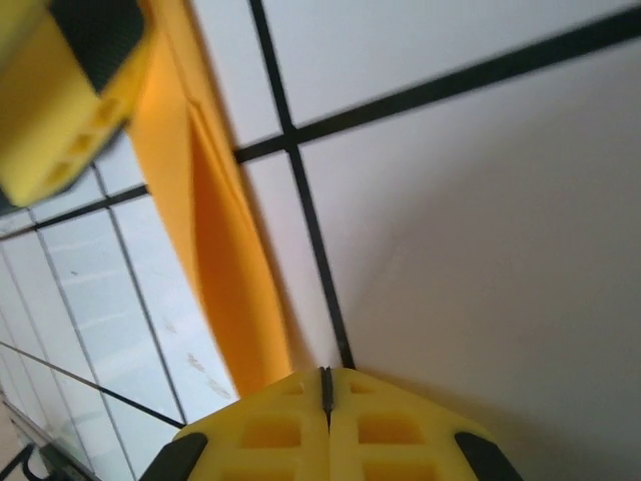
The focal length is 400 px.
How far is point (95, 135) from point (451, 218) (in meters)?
0.098

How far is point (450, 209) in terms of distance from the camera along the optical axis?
68 millimetres

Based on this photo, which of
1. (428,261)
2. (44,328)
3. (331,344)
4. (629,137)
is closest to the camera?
(629,137)

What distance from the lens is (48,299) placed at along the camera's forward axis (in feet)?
0.807

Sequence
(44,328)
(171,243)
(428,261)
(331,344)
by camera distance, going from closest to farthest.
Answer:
(428,261) → (331,344) → (171,243) → (44,328)

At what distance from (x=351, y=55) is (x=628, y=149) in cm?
4.5

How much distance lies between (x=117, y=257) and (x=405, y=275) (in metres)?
0.129

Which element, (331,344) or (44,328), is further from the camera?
(44,328)

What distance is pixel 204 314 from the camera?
0.119 meters

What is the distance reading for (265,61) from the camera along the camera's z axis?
0.083 meters

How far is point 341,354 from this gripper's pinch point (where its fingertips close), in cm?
0.9

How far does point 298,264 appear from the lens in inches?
3.74

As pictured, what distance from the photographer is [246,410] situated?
2.81 inches

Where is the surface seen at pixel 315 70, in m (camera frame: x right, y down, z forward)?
(-0.001, -0.033, 0.076)

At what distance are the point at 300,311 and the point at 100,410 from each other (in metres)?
0.219

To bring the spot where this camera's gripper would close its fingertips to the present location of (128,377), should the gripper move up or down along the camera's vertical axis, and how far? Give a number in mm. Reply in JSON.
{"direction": "down", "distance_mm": 32}

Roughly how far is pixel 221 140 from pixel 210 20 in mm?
26

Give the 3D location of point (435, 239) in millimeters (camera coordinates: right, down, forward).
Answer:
(21, -1, 71)

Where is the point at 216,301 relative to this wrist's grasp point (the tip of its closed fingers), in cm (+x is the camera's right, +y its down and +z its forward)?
(-3.2, -1.8, 2.1)

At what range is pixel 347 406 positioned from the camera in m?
0.072

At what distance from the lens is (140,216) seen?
13.7cm

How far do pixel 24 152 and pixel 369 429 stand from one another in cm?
10.5

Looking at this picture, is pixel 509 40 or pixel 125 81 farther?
pixel 125 81

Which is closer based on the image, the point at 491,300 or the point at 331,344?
the point at 491,300

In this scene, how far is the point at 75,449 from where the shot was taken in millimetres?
338

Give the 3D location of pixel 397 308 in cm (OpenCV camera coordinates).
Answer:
(1.6, 1.3, 8.1)

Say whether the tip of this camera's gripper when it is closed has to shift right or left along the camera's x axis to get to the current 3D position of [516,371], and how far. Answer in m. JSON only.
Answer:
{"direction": "right", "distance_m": 0.032}
